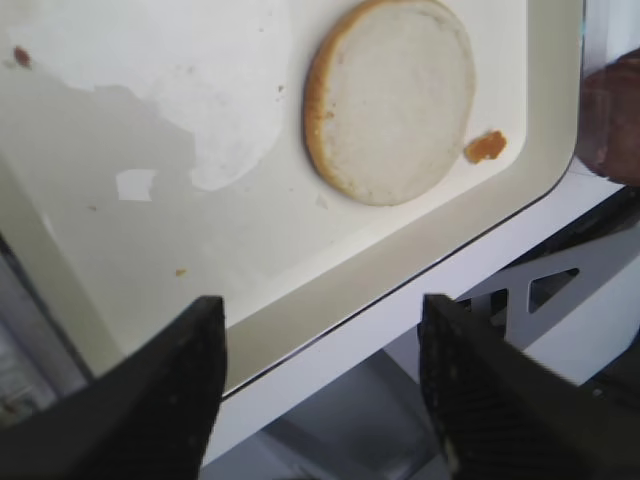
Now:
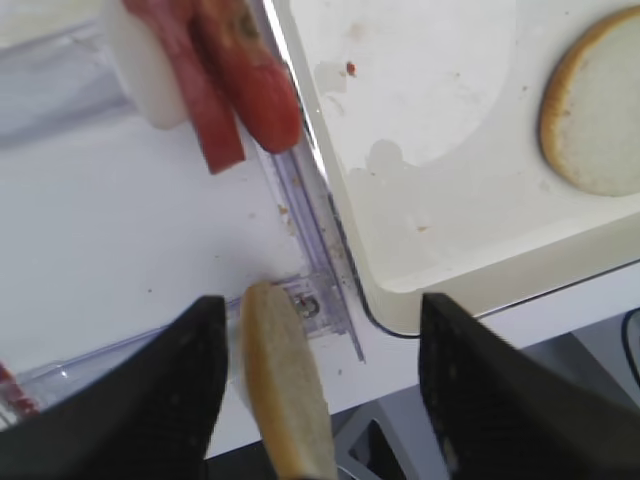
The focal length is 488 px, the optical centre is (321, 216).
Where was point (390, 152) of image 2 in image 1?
[114, 176]
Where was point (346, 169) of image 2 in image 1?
[47, 206]
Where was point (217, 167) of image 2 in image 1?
out of view
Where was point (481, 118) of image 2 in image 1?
[234, 125]
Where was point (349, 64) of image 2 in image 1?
[19, 51]
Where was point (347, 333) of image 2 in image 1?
hidden
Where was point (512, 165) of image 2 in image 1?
[281, 181]
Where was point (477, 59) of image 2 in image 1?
[215, 49]
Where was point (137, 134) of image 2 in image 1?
out of view
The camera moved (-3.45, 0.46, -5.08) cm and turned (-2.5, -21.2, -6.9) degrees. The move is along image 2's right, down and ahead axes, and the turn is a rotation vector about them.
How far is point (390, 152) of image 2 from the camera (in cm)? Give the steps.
In image 1: (114, 176)
Lens distortion: small
Corrected for the turn = (114, 176) rotated by (2.5, 21.2, 6.9) degrees = (312, 146)
Shift in x = 312 - 390 = -78 px
Pixels from centre = 312 - 321 = -9 px
Depth = (focal length * move right - pixels from centre * move ahead) / shift = (488 * (-3.45) - (-9) * (-5.08)) / (-78) = (-1683.6 - 45.72) / (-78) = -1729.32 / (-78) = 22.2 cm
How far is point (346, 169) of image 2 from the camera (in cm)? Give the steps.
In image 1: (47, 206)
Lens distortion: small
Corrected for the turn = (47, 206) rotated by (2.5, 21.2, 6.9) degrees = (255, 168)
Shift in x = 255 - 346 = -91 px
Pixels from centre = 255 - 321 = -66 px
Depth = (focal length * move right - pixels from centre * move ahead) / shift = (488 * (-3.45) - (-66) * (-5.08)) / (-91) = (-1683.6 - 335.28) / (-91) = -2018.88 / (-91) = 22.2 cm
